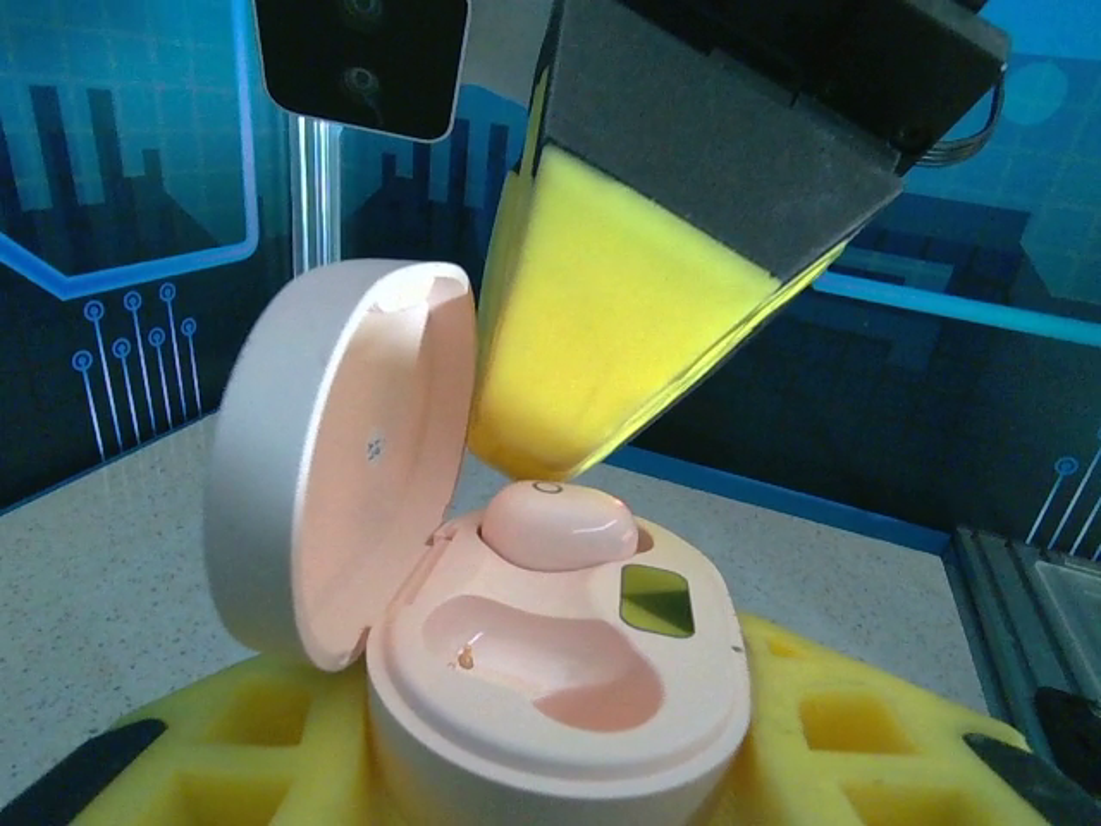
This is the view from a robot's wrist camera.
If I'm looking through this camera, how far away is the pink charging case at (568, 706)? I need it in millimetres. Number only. 64
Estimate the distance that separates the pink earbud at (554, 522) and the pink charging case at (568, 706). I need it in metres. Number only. 0.024
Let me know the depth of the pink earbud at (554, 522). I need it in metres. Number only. 0.083
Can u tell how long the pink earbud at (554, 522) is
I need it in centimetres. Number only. 2.0
